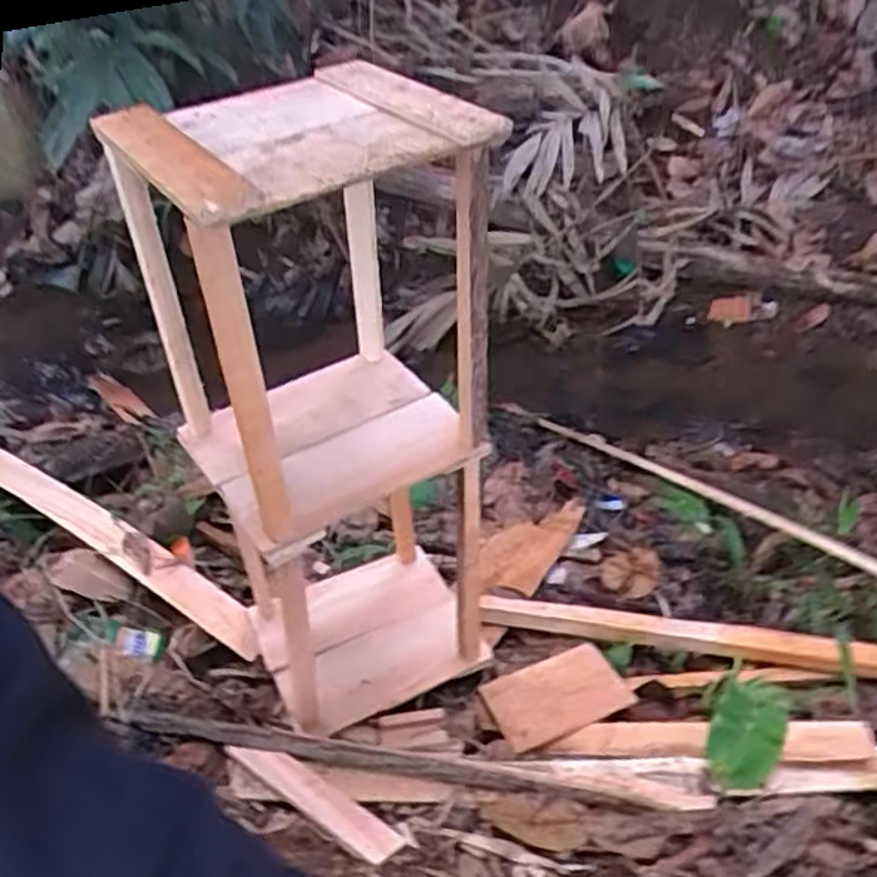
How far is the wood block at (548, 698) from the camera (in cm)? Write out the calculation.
Opposite edges: (496, 726), (616, 672)
Actual span ≈ 15.4 cm
Span in the image = √((616 − 496)² + (726 − 672)²) = 132 px
Focal length ≈ 840 px
Depth = focal length × actual span ÷ span in the image = 840 × 15.4 ÷ 132 = 98.0 cm
